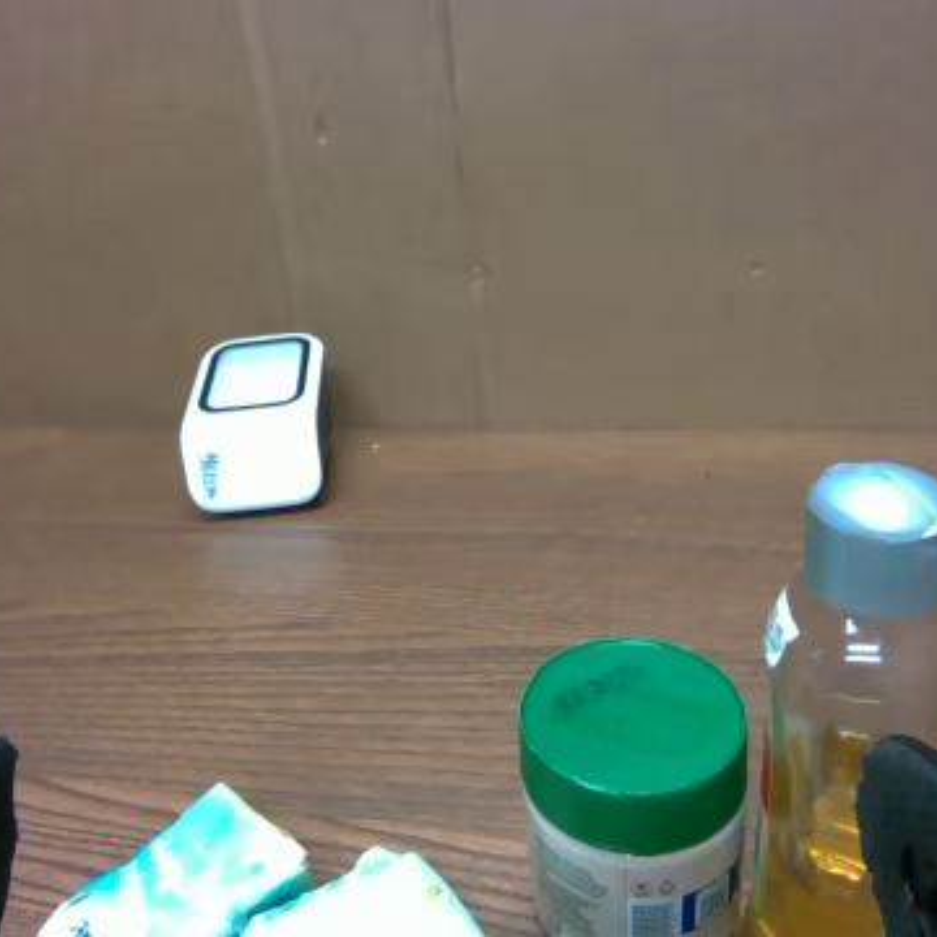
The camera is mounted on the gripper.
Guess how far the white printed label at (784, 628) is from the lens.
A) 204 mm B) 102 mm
A
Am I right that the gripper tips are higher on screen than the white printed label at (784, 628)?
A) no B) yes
A
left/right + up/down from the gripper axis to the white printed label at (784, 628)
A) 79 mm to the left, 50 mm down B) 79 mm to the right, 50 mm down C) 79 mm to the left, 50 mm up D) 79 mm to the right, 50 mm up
B
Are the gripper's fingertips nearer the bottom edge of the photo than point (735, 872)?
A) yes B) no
B
